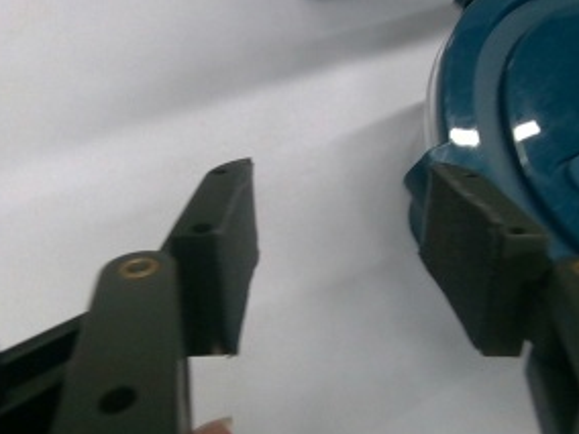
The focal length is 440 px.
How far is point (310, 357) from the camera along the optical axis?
155 millimetres

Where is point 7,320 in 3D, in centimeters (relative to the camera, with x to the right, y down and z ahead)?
(-9.3, 3.4, 14.9)

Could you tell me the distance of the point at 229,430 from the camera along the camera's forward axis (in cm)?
14.5

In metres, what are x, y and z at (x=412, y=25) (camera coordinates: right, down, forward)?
(0.062, -0.096, 0.214)

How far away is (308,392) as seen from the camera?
151 millimetres

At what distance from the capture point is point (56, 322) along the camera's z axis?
15.1 centimetres

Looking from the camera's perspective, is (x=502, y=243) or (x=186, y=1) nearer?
(x=502, y=243)

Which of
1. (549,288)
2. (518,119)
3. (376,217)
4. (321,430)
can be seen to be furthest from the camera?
(376,217)

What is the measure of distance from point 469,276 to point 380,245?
8.9 centimetres

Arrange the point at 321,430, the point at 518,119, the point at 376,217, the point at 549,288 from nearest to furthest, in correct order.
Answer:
the point at 549,288 < the point at 518,119 < the point at 321,430 < the point at 376,217

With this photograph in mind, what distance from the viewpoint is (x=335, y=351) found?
0.16 m

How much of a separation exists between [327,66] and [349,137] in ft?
0.12

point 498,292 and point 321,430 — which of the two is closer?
point 498,292

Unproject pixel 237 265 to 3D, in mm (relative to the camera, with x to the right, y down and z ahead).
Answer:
(-10, 10, 90)

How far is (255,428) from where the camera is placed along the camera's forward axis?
0.15 metres

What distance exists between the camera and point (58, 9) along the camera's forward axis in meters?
0.19

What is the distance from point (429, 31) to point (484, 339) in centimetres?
17.9

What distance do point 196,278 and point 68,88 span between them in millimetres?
138

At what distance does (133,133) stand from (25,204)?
0.05 metres

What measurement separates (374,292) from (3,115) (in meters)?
0.16

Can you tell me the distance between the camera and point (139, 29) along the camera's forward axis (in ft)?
0.64

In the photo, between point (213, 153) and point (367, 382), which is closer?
point (367, 382)

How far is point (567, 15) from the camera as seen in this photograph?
0.462ft
